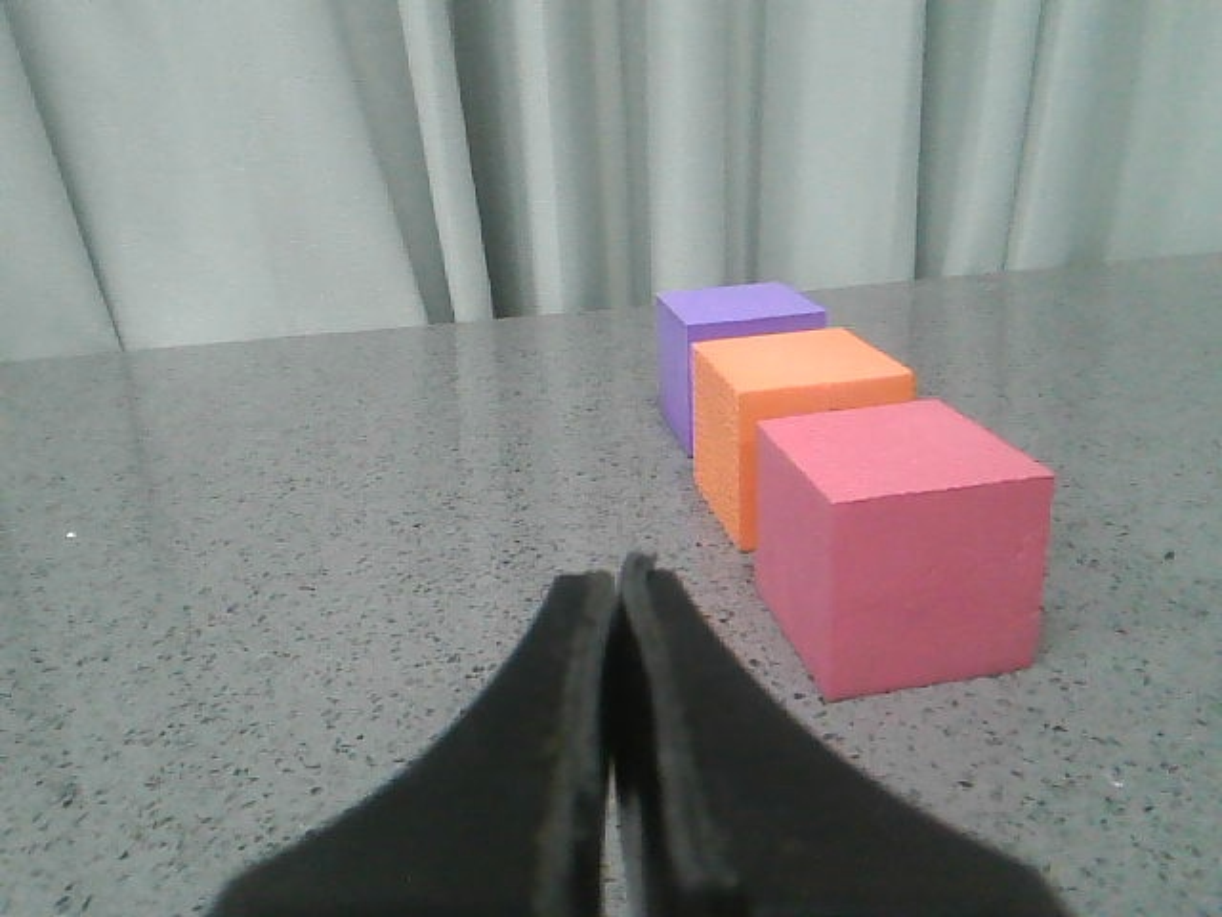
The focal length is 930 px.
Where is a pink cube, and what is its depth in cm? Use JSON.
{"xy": [905, 520], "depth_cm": 23.5}
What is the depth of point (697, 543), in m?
0.334
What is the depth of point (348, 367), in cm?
55.9
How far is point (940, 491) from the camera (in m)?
0.233
